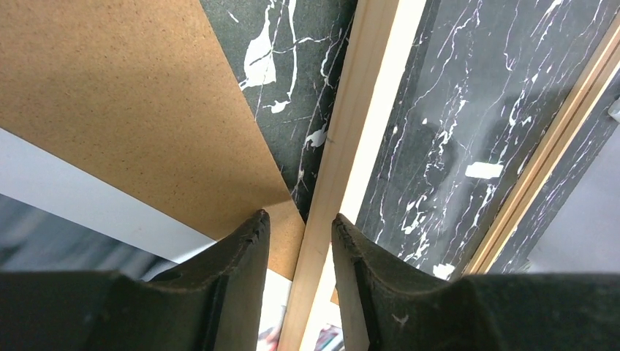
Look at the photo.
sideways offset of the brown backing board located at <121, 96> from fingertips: 51 millimetres to the left.
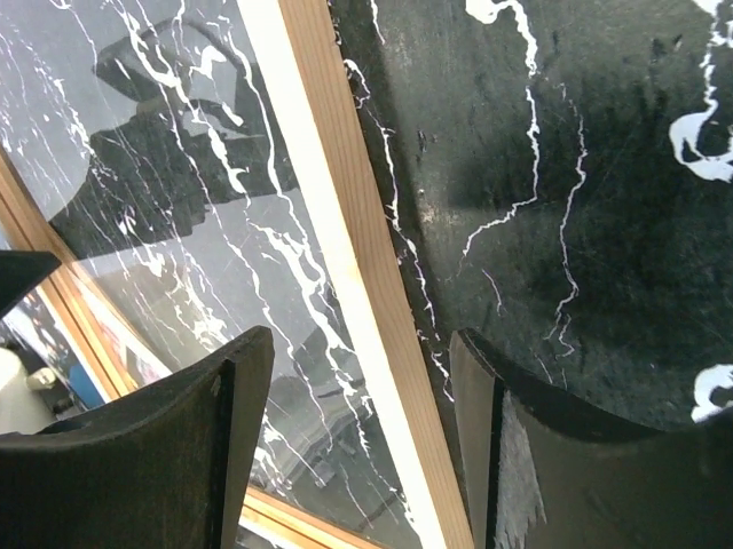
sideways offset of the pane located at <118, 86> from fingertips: 113 millimetres to the left.
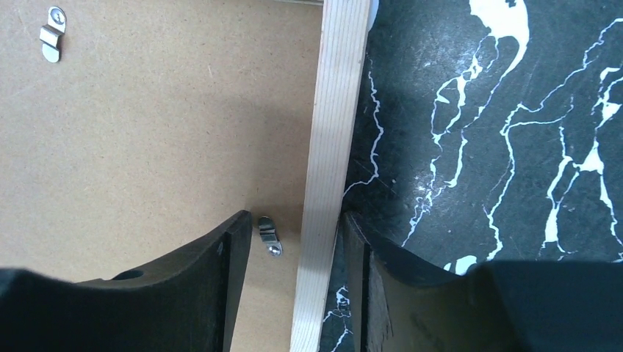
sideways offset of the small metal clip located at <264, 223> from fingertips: 15 millimetres to the left.
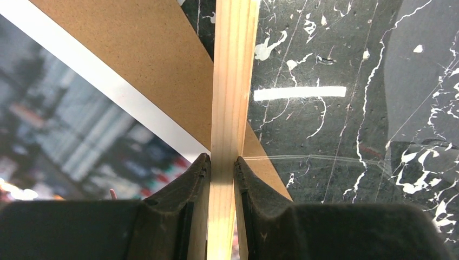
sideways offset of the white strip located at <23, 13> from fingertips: 102 millimetres to the left.
